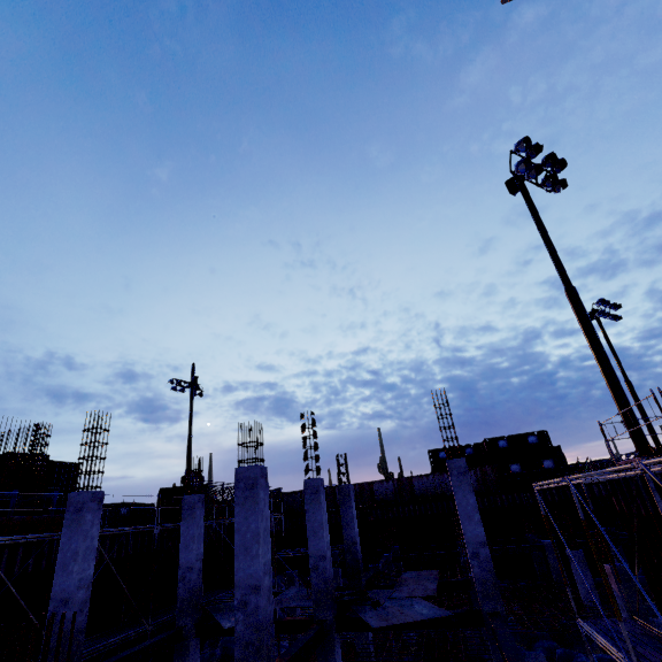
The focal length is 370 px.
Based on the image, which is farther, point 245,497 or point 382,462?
point 382,462

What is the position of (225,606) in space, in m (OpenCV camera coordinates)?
(-4.26, 11.13, 14.22)

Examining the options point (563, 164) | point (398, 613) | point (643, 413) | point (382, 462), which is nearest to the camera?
point (398, 613)

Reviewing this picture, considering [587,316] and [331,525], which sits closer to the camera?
[587,316]

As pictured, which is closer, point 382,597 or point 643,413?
point 382,597

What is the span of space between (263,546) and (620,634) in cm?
1008

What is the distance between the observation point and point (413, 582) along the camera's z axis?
49.4ft

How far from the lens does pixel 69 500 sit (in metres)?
9.46

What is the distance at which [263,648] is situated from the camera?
701cm

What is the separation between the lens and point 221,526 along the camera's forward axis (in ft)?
81.2

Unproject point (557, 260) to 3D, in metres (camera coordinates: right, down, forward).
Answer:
(8.01, -2.44, 13.46)

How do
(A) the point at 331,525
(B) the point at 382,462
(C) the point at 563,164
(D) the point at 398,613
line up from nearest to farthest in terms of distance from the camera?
(D) the point at 398,613
(C) the point at 563,164
(A) the point at 331,525
(B) the point at 382,462

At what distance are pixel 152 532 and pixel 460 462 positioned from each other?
16.5 metres

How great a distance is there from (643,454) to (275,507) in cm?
3184

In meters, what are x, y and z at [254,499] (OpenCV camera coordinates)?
(-1.77, 3.89, 8.22)

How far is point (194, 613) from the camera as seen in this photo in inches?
482

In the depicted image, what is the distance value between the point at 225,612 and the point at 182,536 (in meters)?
3.29

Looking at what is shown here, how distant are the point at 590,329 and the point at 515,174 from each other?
6.45 meters

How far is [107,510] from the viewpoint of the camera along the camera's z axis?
105 feet

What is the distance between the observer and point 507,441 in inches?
1508

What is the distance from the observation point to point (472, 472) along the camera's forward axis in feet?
117

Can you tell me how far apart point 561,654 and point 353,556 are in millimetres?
9867

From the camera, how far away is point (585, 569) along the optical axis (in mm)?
17650
